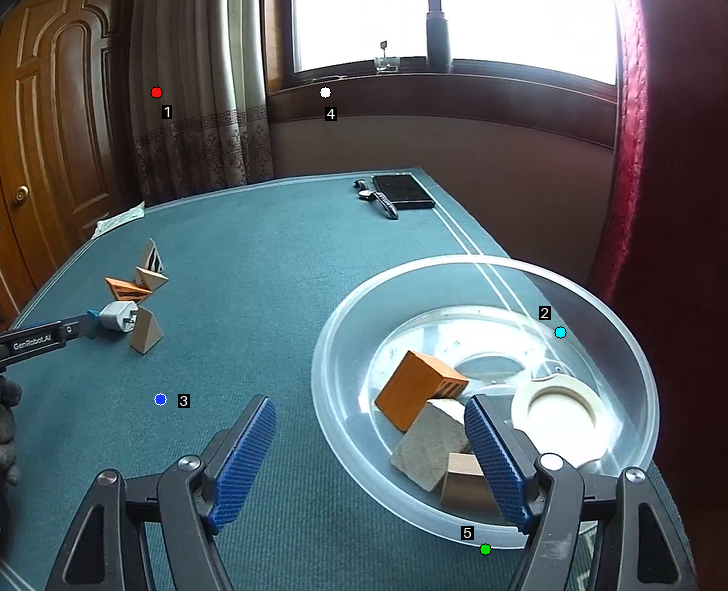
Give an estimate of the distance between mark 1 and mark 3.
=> Around 1189 mm.
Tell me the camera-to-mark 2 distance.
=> Roughly 224 mm from the viewpoint.
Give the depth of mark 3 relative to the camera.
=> Close to 190 mm.
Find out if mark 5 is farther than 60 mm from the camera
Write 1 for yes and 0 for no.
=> 1
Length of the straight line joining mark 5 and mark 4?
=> Roughly 986 mm.
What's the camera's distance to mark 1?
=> Somewhere near 786 mm.
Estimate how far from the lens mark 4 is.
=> Estimated at 770 mm.
